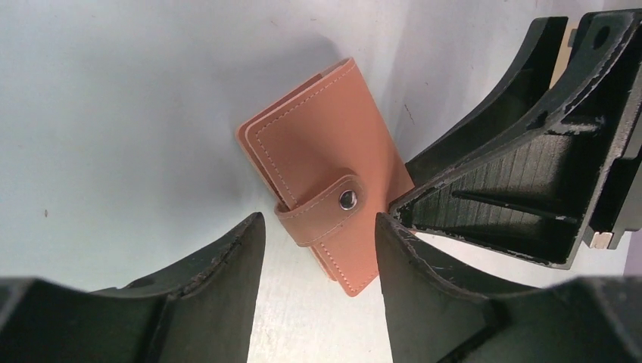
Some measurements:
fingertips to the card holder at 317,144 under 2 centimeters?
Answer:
No
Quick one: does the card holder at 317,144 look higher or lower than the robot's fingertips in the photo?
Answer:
Higher
